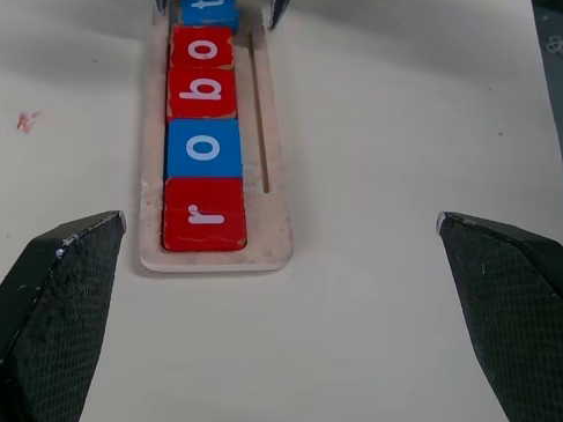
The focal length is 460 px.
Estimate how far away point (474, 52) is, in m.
0.258
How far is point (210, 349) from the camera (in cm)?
15.6
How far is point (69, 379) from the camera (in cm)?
7.2
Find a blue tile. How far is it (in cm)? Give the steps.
Pixel: (205, 148)
Edge pixels: (168, 148), (239, 148)
Apparent size = 239 − 168 = 71 px
Real size ≈ 3.0 cm
Distance from the camera = focal length × real size ÷ apparent size = 460 × 3.0 ÷ 71 = 19.4 cm
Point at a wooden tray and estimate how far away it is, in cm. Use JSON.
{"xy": [268, 250], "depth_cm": 17.8}
